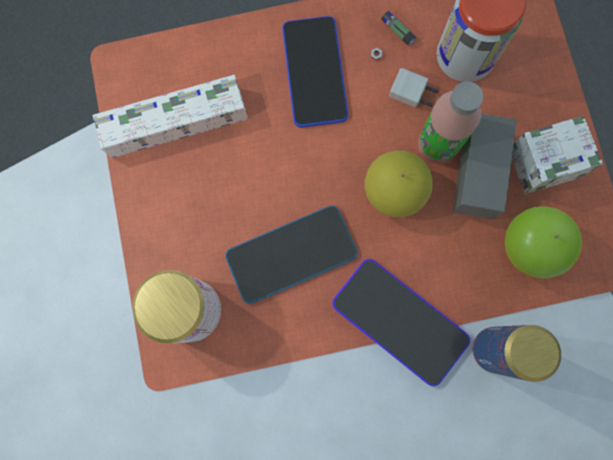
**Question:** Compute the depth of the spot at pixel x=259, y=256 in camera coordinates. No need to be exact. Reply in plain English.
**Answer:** Looks like 722mm.

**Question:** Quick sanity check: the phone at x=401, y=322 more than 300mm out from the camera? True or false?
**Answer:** true

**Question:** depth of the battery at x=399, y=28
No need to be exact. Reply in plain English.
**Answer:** 761mm from the camera.

